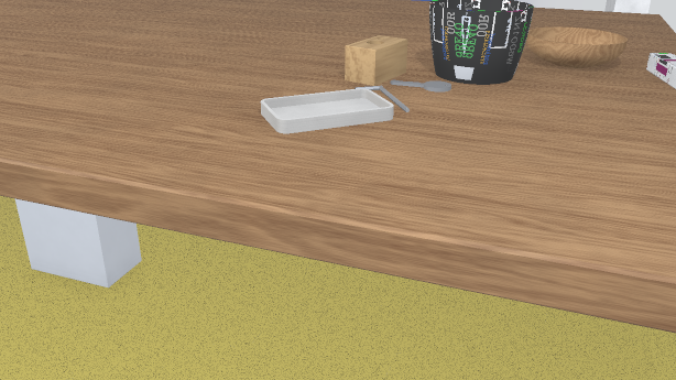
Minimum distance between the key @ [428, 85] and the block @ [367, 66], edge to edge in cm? 0.8
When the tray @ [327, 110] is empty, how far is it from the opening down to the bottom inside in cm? 0.8
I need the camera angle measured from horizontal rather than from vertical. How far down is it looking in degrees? 26
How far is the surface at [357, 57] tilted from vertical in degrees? 0
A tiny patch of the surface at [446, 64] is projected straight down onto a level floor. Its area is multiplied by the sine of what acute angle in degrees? 13
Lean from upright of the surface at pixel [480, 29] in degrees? 5
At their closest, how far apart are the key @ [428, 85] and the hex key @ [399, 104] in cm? 1.8
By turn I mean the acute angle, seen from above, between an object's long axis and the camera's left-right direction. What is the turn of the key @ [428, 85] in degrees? 9
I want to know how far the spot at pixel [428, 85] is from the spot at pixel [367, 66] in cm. 6.1
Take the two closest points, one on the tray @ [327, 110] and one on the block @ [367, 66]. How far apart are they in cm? 4.9
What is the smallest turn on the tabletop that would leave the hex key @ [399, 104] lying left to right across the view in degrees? 75
